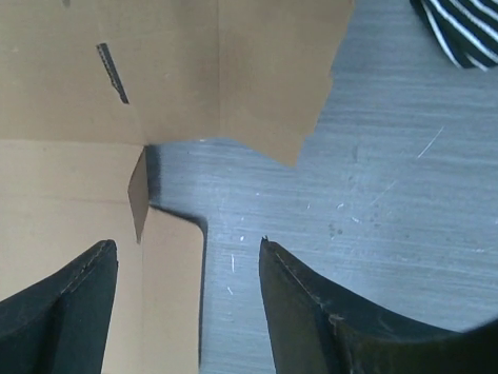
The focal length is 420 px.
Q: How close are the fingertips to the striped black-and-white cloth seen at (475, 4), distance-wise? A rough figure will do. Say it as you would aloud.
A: twenty-eight centimetres
